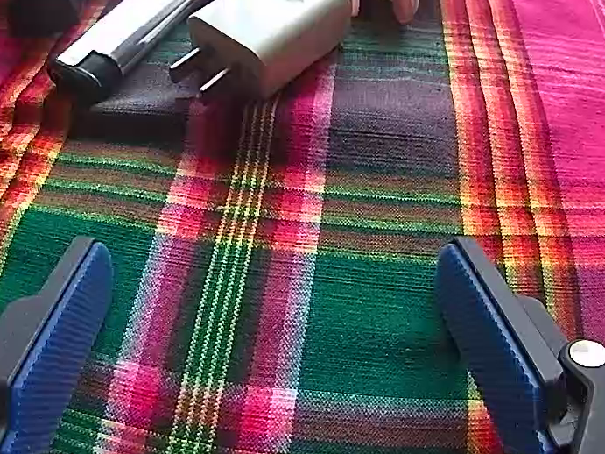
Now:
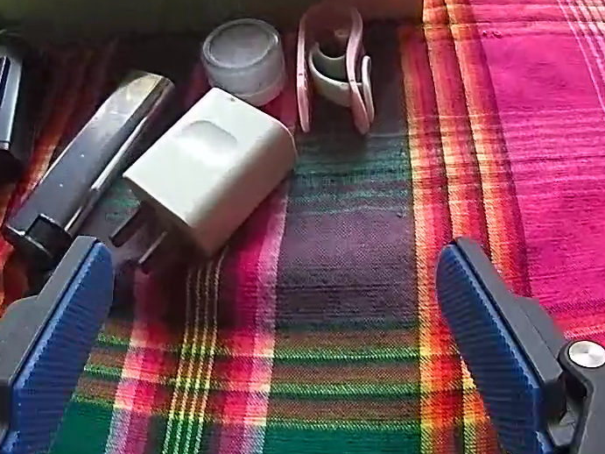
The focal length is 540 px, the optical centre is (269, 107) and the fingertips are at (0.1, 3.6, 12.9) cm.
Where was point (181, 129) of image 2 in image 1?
out of view
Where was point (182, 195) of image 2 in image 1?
[251, 33]
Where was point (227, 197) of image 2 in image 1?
[293, 42]
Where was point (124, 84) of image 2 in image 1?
out of view
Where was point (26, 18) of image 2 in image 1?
out of view
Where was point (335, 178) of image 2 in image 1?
[379, 55]
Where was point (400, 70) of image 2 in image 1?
out of view
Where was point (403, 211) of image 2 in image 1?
[441, 86]
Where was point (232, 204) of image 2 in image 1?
[296, 50]
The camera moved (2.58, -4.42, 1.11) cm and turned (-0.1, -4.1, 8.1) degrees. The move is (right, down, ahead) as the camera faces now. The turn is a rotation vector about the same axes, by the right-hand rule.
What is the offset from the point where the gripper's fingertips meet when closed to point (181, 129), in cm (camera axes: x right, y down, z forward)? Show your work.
Same point in image 1: out of view, so can't triangulate
Estimated depth ≈ 15.6 cm
Right of the camera = (x - centre x) × depth / focal length = (181 - 269) × 15.6 / 540 = -2.5 cm
Down from the camera = (y - centre y) × depth / focal length = (129 - 107) × 15.6 / 540 = 0.6 cm
Offset = (right, down, depth) - fingertips = (-2.5, 0.6, 15.6) - (0.1, 3.6, 12.9) = (-2.6, -3.0, 2.7) cm
Between the fingers? no
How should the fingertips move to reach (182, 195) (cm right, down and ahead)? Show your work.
Same point in image 1: (251, 33)
Lens distortion: small
With the camera's turn undone = (251, 33) rotated by (0.1, 4.1, -8.1) degrees = (279, 33)
Disparity in y = 33 - 195 = -162 px
Pixels from centre = 33 - 107 = -74 px
Depth = (focal length × move down - pixels from centre × move ahead) / disparity = (540 × (-4.42) - (-74) × 1.11) / (-162) = (-2386.8 - (-82.14)) / (-162) = -2304.66 / (-162) = 14.2 cm
Right of the camera = (x - centre x) × depth / focal length = (182 - 269) × 14.2 / 540 = -2.3 cm
Down from the camera = (y - centre y) × depth / focal length = (195 - 107) × 14.2 / 540 = 2.3 cm
Offset = (right, down, depth) - fingertips = (-2.3, 2.3, 14.2) - (0.1, 3.6, 12.9) = (-2.4, -1.3, 1.3) cm
Between the fingers? no
